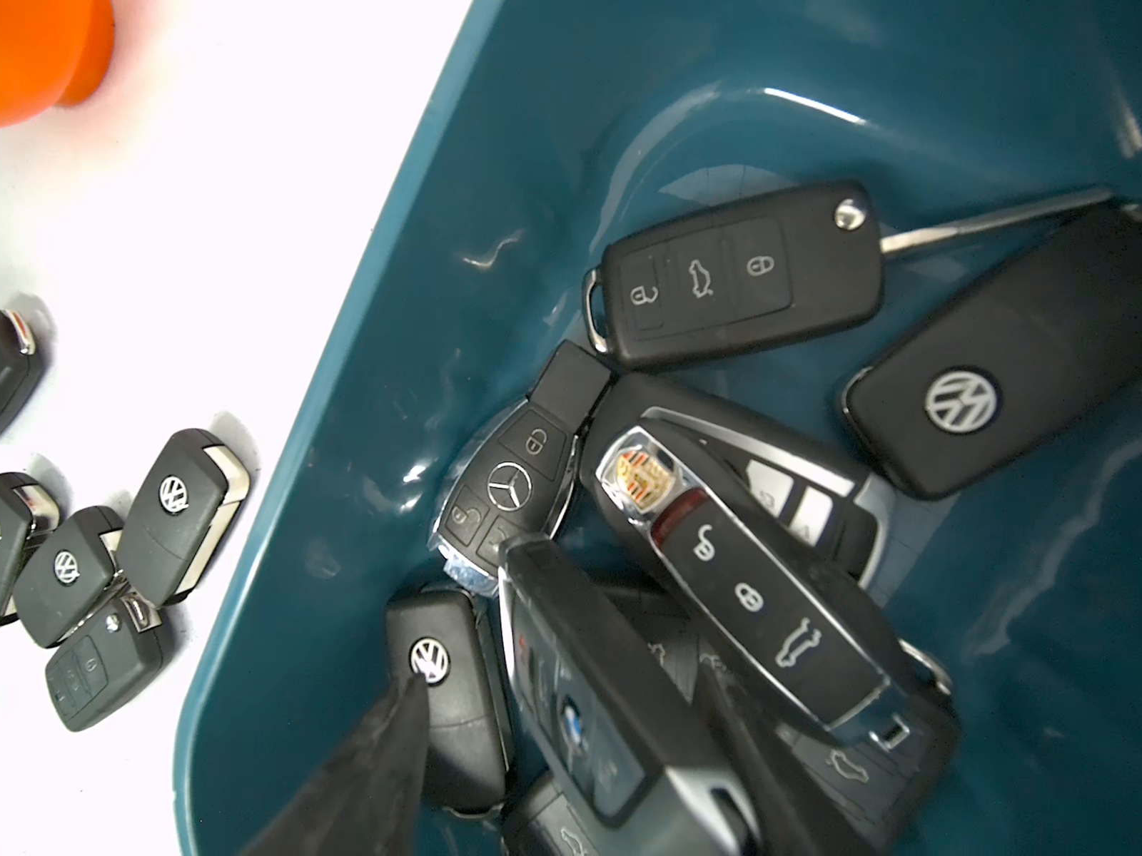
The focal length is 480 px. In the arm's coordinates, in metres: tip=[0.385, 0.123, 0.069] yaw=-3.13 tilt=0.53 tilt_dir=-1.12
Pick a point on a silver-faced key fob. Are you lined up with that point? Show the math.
Silver-faced key fob: pixel (195, 488)
Going straight down, the gripper lands at: (599, 607)
Offset right in the image: about -0.145 m
Offset up in the image: about 0.031 m
Image right, in the arm's axes = (cos(yaw), sin(yaw)) = (cos(-3.13), sin(-3.13)) = (-1.000, -0.012)
Image up, in the arm's axes = (-sin(yaw), cos(yaw)) = (0.012, -1.000)
Move = offset right * image right + offset up * image up = -0.145 * (-1.000, -0.012) + 0.031 * (0.012, -1.000) = (0.145, -0.029) m
Target = tip + move = (0.385, 0.123) + (0.145, -0.029) = (0.530, 0.094) m
Distance to move = sqrt(0.145^2 + (-0.029)^2) = 0.148 m
Lined up (within 0.02 m)? 0.148 >= 0.02, so no
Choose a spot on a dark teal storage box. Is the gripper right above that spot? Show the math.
Dark teal storage box: pixel (613, 114)
Going straight down, the gripper lands at: (599, 607)
Offset right in the image: about 0.006 m
Offset up in the image: about 0.128 m
Image right, in the arm's axes = (cos(yaw), sin(yaw)) = (cos(-3.13), sin(-3.13)) = (-1.000, -0.012)
Image up, in the arm's axes = (-sin(yaw), cos(yaw)) = (0.012, -1.000)
Move = offset right * image right + offset up * image up = 0.006 * (-1.000, -0.012) + 0.128 * (0.012, -1.000) = (-0.004, -0.128) m
Target = tip + move = (0.385, 0.123) + (-0.004, -0.128) = (0.381, -0.005) m
Distance to move = sqrt((-0.004)^2 + (-0.128)^2) = 0.128 m
Lined up (within 0.02 m)? 0.128 >= 0.02, so no
